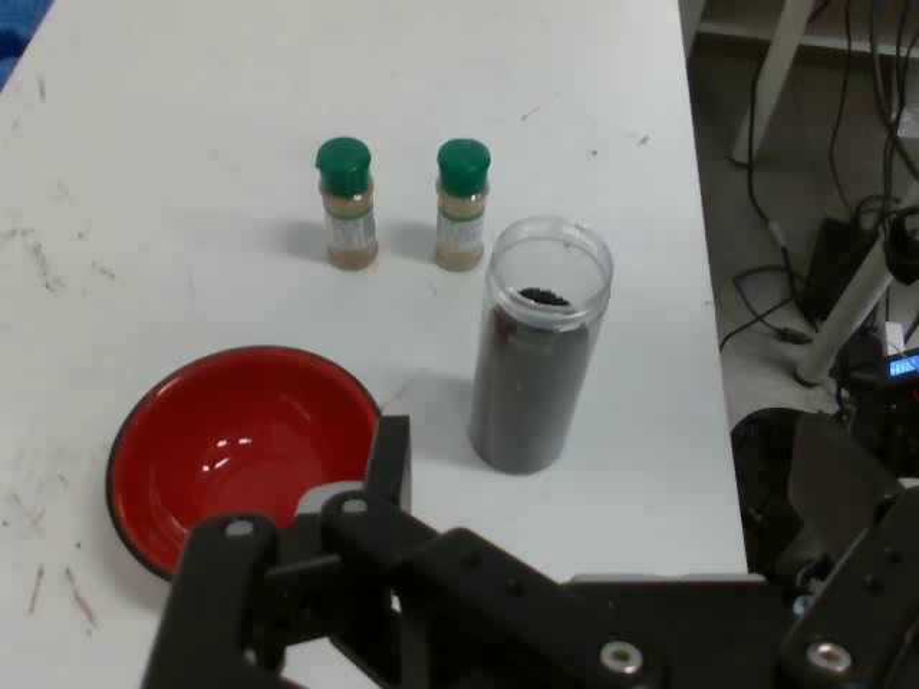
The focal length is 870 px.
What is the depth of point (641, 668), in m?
0.09
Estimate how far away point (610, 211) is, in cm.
69.2
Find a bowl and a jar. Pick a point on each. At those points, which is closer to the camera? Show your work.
Bowl: pixel (237, 448), depth ≈ 54.5 cm
Jar: pixel (539, 345), depth ≈ 43.5 cm
Compare the depths: 43.5 < 54.5
Closer: jar
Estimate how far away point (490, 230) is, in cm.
67.6
